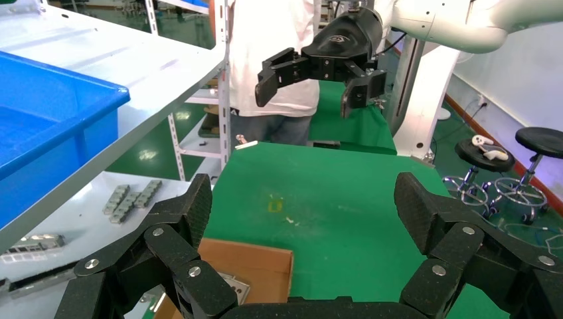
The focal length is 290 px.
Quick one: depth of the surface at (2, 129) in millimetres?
345
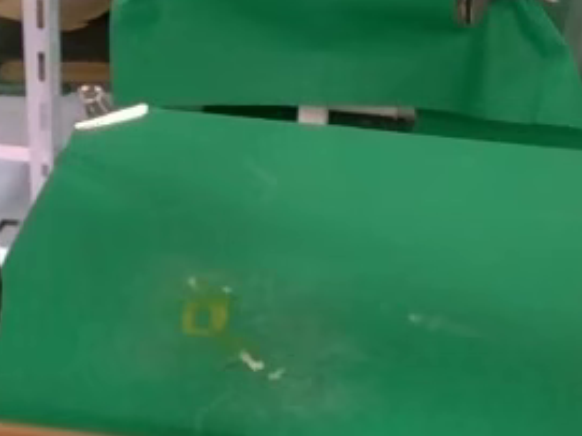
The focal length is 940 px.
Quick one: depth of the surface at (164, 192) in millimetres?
809
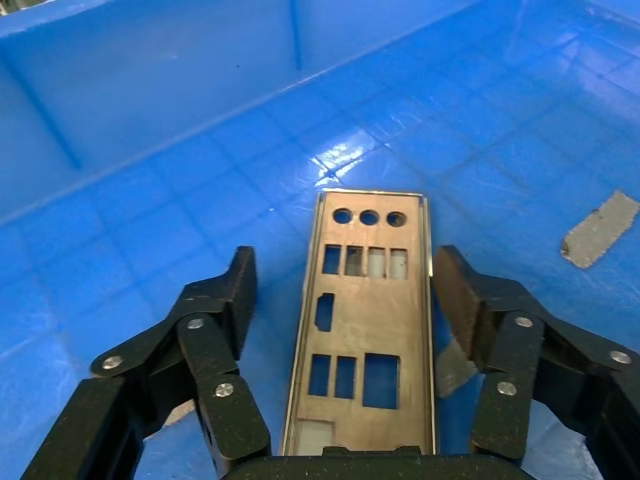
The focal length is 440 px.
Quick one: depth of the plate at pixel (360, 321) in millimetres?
184
